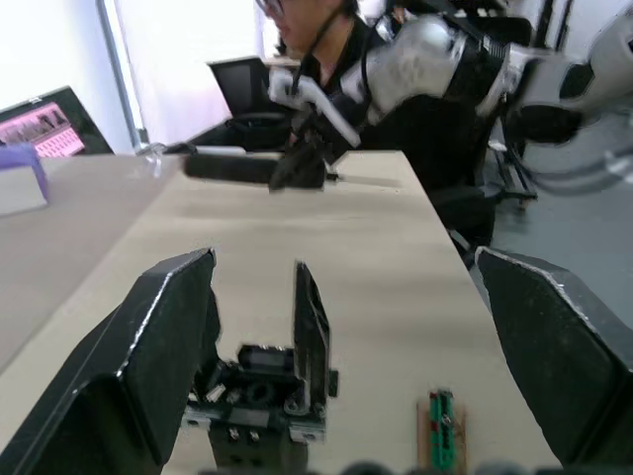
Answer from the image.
What's the depth to the point at <395, 101>? Measure in inches.
Answer: 16.3 inches
What distance is the point at <66, 294> from the camera at? Measure in inches.
Answer: 15.2 inches
What's the distance to the point at <27, 137> from the camera position? Measure in inches.
Answer: 33.1 inches
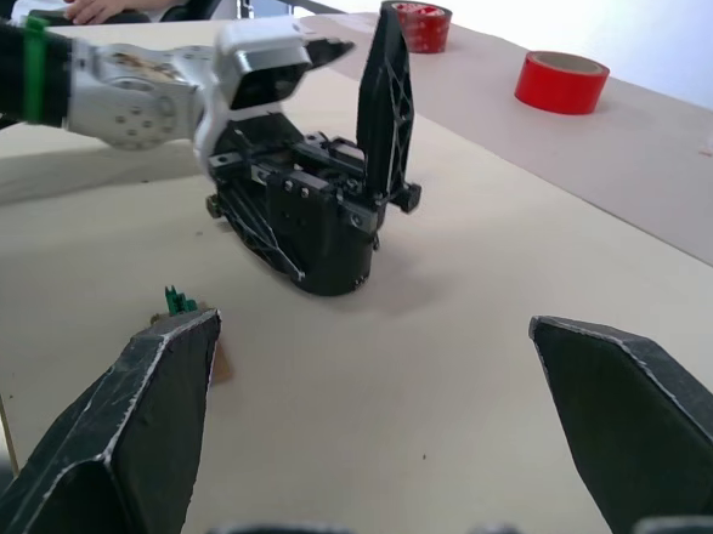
What's the depth to the point at <193, 382>? Measure in inches.
Answer: 3.3 inches
What distance is the point at <254, 75> from the camera at? Measure in inches.
Answer: 9.5 inches
What's the distance to the point at <301, 319> from the camera position? Measure in inches.
Answer: 9.4 inches
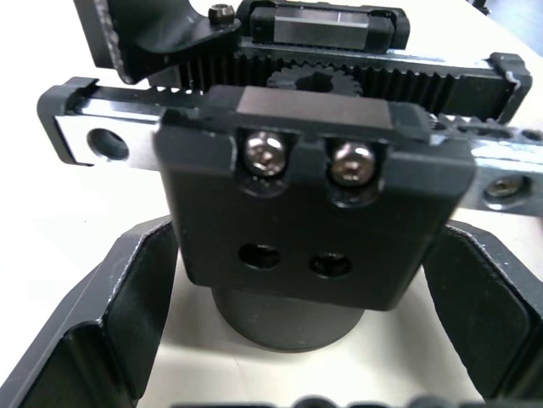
What's the depth to the point at <258, 272>? Measure in inches.
Answer: 2.2 inches
What distance is the point at <504, 210> from the camera at? Measure in inches.
Answer: 2.1 inches
What's the distance to the point at <354, 212> from the camera position? Measure in inches.
Answer: 1.9 inches
